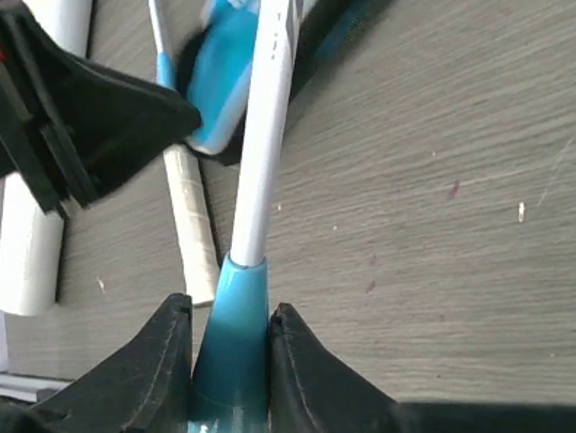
<question>Along the viewing direction, how far away is the surface at (506,212)?</question>
<answer>274 millimeters.</answer>
<question>distance camera the surface at (197,181)</question>
<answer>431 millimeters.</answer>
<question>How far is the surface at (32,255) from me, looking through this camera?</question>
<answer>595 millimeters.</answer>
<question>The surface at (238,92) closer than the surface at (28,353)? Write 1 for yes and 0 for no.</question>
<answer>1</answer>
<question>Of the two, the surface at (407,362) and the surface at (572,117), which is closest to the camera?</question>
<answer>The surface at (572,117).</answer>
